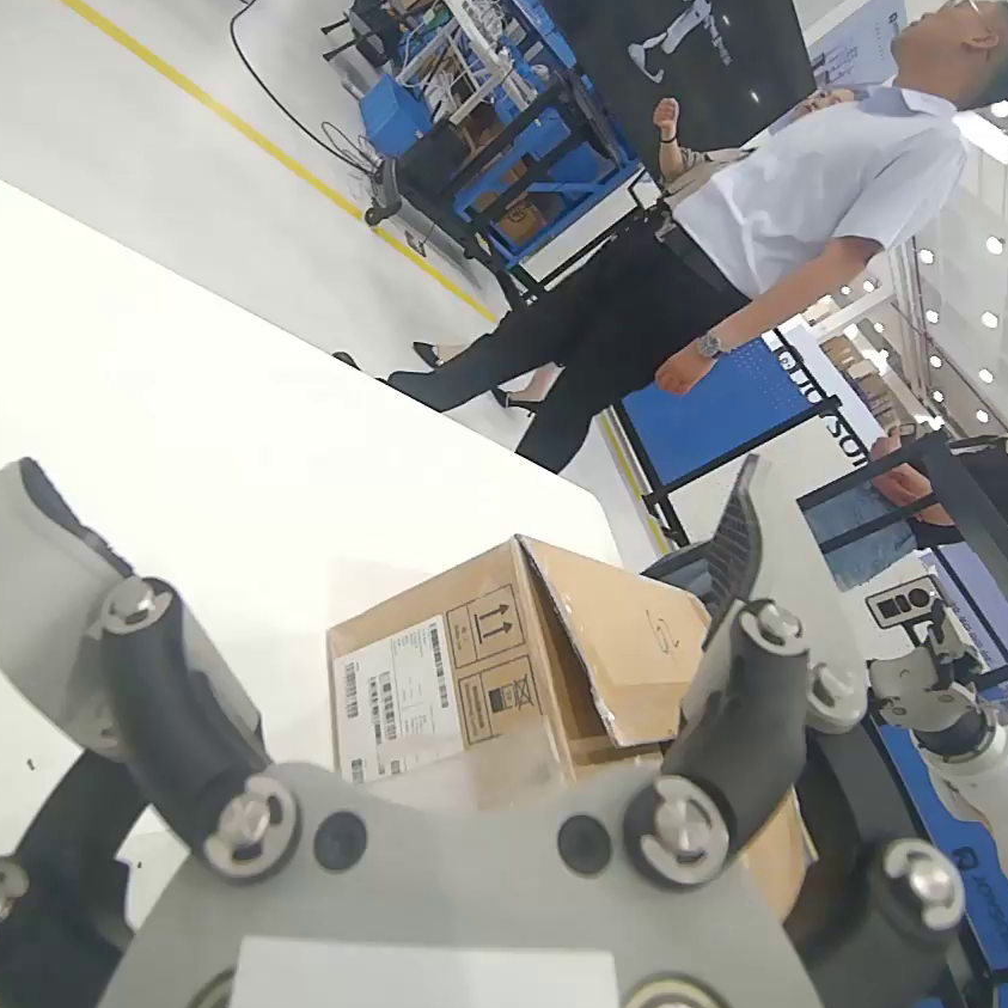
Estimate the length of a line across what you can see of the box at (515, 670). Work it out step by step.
Real size ~ 11.6 cm
Edge pixels: (482, 554), (548, 781)
Size in the image = sqrt((548 - 482)**2 + (781 - 554)**2) = 236 px
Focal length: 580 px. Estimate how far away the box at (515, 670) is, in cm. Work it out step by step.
Distance = focal length * real size / size in the image = 580 * 11.6 / 236 = 28.5 cm
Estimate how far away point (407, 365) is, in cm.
204.7
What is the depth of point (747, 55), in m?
2.357
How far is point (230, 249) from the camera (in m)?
1.623
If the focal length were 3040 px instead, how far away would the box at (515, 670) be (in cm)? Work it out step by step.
Distance = focal length * real size / size in the image = 3040 * 11.6 / 236 = 149.4 cm
